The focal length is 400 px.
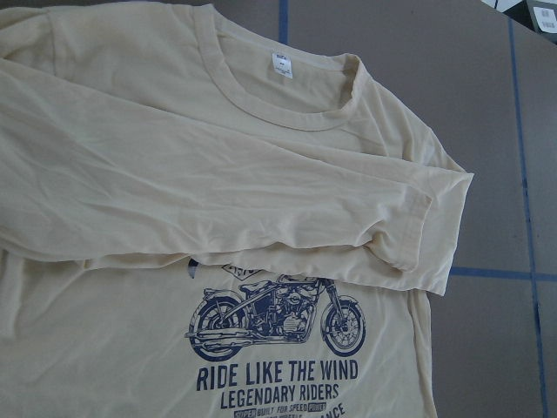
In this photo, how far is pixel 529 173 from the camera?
1.915 ft

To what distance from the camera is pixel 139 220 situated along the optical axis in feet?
0.97

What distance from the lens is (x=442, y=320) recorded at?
17.62 inches

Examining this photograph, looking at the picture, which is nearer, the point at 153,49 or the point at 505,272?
the point at 153,49

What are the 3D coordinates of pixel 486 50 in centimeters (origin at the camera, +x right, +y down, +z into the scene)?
(29.7, -23.0, 57.9)

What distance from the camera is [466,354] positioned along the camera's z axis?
45.8cm

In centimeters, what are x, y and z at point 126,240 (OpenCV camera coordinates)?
(-10.5, 2.0, 27.9)

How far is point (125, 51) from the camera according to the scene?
0.32m

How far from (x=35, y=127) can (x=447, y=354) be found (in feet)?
1.46

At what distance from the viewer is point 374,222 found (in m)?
0.40

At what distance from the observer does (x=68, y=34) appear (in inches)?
11.68

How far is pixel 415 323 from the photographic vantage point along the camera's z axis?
16.56 inches

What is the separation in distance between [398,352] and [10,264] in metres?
0.34

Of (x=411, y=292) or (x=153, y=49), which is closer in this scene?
(x=153, y=49)

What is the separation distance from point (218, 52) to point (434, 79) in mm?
295

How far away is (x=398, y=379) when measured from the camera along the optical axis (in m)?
0.40

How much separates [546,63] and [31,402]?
0.81 metres

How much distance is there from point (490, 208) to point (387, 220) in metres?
0.20

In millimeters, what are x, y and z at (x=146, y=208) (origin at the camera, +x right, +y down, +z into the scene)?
(-98, -2, 301)

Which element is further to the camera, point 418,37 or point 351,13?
point 418,37

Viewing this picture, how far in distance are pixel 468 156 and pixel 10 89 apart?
49.1 centimetres

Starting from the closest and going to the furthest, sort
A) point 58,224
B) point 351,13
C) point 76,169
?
point 58,224 < point 76,169 < point 351,13

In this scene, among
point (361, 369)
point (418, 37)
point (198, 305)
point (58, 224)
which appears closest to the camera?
point (58, 224)
